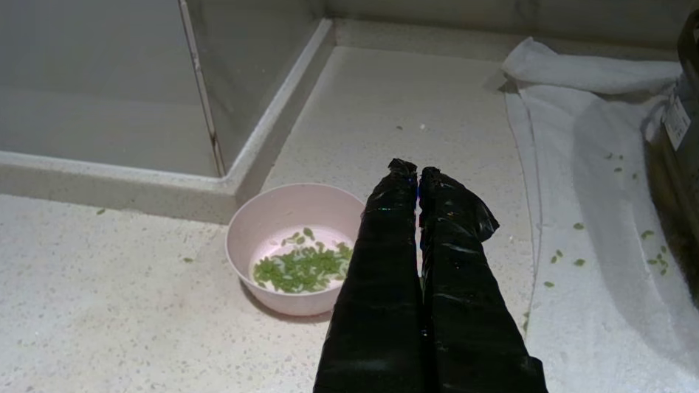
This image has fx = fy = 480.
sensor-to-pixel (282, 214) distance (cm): 42
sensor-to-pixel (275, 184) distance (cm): 50
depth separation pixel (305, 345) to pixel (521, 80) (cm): 26
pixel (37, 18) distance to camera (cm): 37
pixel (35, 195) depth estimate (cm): 48
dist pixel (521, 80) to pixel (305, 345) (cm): 45
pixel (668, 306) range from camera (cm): 37
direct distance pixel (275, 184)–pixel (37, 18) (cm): 23
